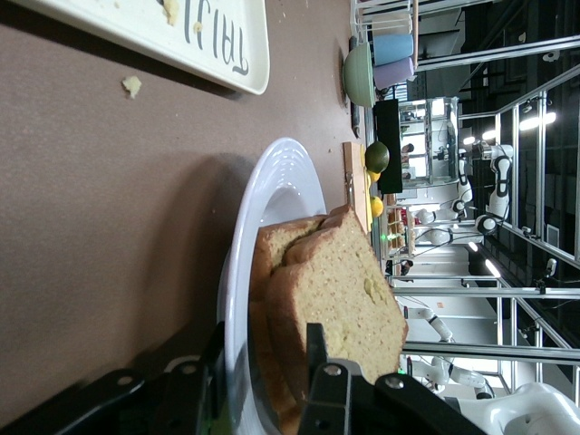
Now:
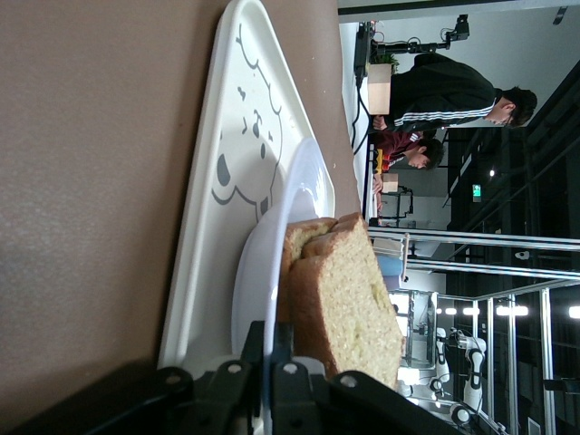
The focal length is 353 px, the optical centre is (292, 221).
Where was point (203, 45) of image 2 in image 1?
out of view
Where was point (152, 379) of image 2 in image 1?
on the gripper
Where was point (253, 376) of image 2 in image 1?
on the gripper
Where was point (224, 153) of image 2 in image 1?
out of view
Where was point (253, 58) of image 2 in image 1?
out of view
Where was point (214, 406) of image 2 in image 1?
on the gripper
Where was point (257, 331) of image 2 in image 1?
on the gripper
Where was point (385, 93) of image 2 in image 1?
out of view
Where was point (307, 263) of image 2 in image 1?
moved
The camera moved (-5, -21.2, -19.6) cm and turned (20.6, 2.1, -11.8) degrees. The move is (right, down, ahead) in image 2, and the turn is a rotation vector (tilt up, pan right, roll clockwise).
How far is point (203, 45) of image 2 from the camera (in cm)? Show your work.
Match in image 1: out of view, so can't triangulate
Depth by eye ≈ 16.4 cm
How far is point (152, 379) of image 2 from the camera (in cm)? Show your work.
Match in image 1: it moves with the camera, so can't triangulate
Depth by eye ≈ 11.0 cm
